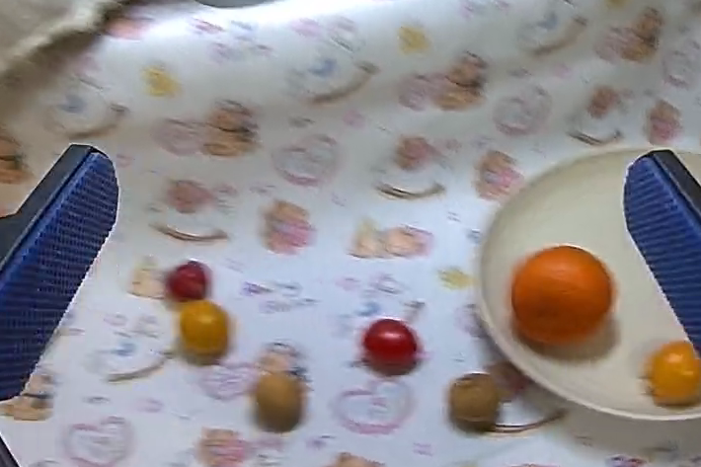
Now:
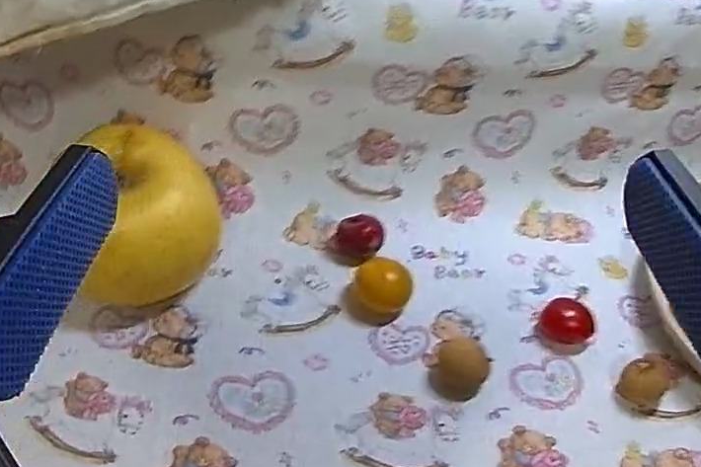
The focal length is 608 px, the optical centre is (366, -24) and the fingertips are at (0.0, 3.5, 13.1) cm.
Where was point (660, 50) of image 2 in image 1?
[452, 49]
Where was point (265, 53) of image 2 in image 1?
[54, 130]
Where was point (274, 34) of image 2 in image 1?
[55, 111]
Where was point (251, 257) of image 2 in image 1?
[96, 314]
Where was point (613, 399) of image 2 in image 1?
[448, 417]
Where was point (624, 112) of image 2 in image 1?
[435, 116]
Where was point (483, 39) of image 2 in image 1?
[245, 79]
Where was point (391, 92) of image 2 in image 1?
[178, 143]
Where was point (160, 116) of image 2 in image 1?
out of view
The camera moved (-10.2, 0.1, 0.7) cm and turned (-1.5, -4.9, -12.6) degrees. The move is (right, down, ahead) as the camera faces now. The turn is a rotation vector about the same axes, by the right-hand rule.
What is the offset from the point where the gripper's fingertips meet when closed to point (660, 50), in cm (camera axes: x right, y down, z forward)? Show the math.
In image 1: (452, 49)
Lens distortion: too large to triangulate
Estimated depth ≈ 31.8 cm
Right of the camera ≈ 16.9 cm
Down from the camera ≈ 4.3 cm
Offset = (right, down, depth) - fingertips = (16.9, 4.3, 31.8) - (0.0, 3.5, 13.1) = (16.9, 0.8, 18.7) cm
If I closed now, would that point be between the fingertips? no
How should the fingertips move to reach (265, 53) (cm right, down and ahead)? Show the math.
In image 1: (54, 130)
Lens distortion: too large to triangulate
Estimated depth ≈ 29.0 cm
Right of the camera ≈ -4.9 cm
Down from the camera ≈ 3.8 cm
Offset = (right, down, depth) - fingertips = (-4.9, 3.8, 29.0) - (0.0, 3.5, 13.1) = (-4.9, 0.3, 15.9) cm
If I closed now, would that point be between the fingertips? no
